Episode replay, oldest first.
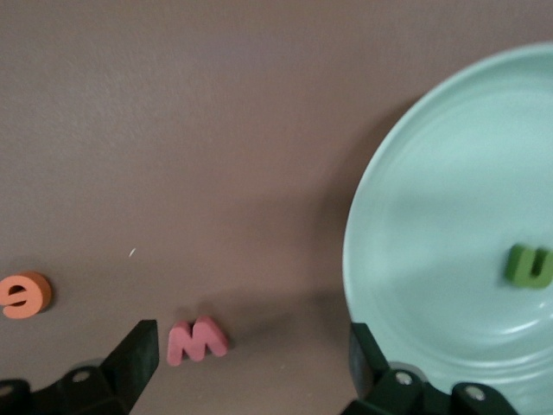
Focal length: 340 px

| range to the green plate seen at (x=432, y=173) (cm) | 18.1 |
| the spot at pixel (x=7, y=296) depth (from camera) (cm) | 18.7 |
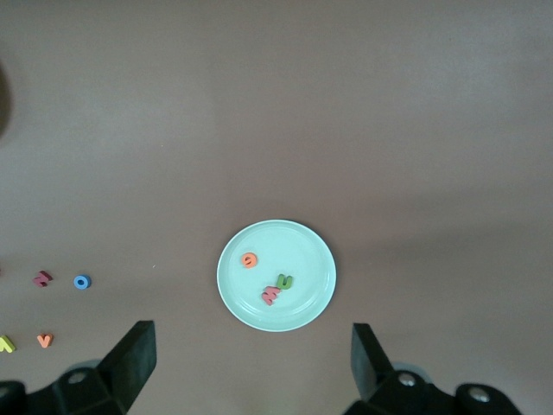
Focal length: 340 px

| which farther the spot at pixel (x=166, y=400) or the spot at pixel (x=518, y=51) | spot at pixel (x=166, y=400) |
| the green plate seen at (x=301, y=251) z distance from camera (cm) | 56.6 |
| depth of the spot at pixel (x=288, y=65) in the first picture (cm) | 17.8 |
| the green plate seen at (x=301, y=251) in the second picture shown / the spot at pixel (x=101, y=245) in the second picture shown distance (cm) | 34.6 |
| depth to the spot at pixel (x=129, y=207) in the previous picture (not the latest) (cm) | 18.8 |
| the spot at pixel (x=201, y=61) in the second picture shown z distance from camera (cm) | 51.9 |
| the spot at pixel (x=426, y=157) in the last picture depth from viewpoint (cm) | 54.3 |
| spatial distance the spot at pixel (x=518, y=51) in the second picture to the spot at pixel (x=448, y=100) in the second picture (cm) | 12.4 |
